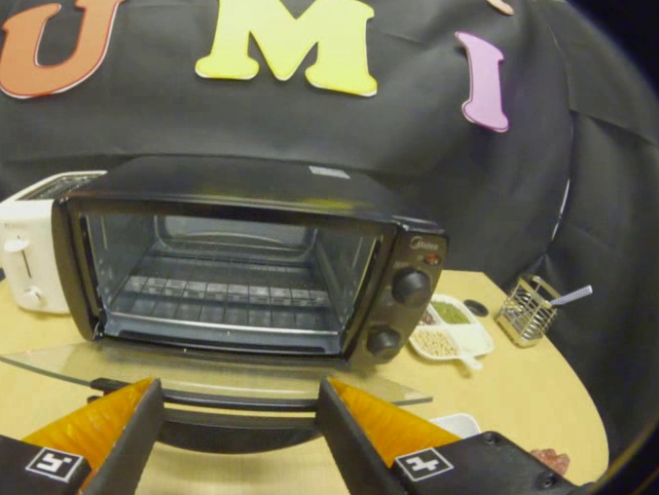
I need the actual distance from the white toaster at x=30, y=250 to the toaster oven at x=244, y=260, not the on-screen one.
290 mm
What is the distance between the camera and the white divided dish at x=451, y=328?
428 mm
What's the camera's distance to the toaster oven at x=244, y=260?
435 mm
